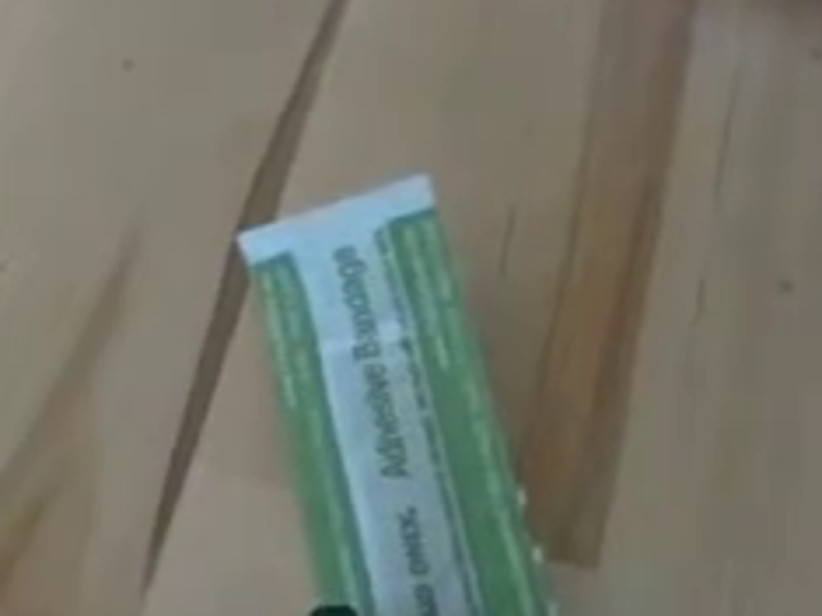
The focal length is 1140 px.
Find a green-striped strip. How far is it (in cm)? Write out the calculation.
Location: (404, 414)
Edges: (303, 498), (503, 449)
Apparent size = sqrt((503 - 303)^2 + (498 - 449)^2) = 206 px
Actual size ≈ 2.1 cm
Distance from the camera = focal length * actual size / apparent size = 1140 * 2.1 / 206 = 11.6 cm
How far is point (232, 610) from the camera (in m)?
0.113
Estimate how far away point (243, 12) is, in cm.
14.0
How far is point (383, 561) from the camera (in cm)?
11.5
